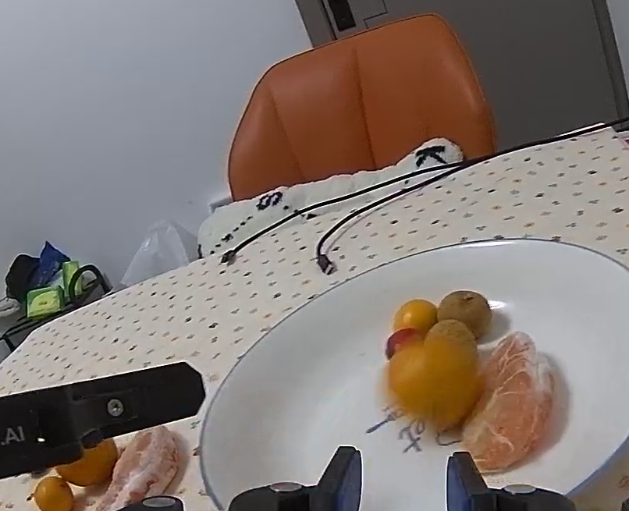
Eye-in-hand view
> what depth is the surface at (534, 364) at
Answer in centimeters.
About 22.2 cm from the camera.
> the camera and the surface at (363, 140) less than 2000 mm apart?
yes
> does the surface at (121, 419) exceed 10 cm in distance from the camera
yes
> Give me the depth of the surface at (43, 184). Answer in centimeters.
Estimated at 195.6 cm.
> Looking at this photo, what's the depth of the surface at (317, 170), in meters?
About 1.002 m from the camera.
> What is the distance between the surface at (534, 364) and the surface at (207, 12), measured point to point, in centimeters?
Somewhere around 172.3 cm.
